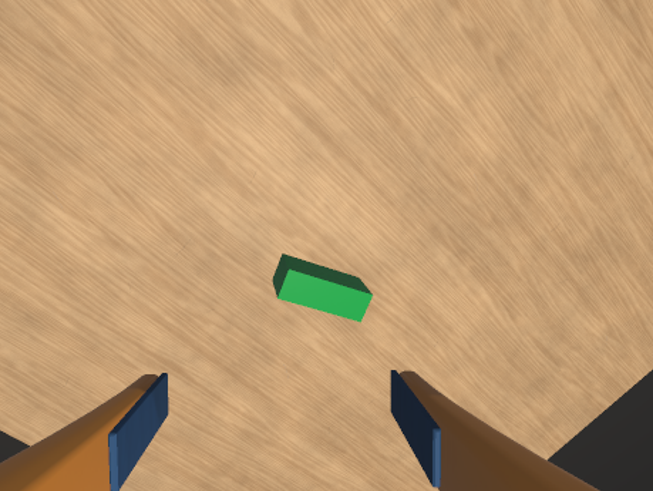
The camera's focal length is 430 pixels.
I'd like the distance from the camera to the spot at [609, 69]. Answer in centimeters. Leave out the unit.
44.3

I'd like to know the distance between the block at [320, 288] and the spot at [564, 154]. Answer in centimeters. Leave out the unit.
28.4

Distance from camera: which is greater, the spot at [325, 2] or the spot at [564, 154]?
spot at [564, 154]

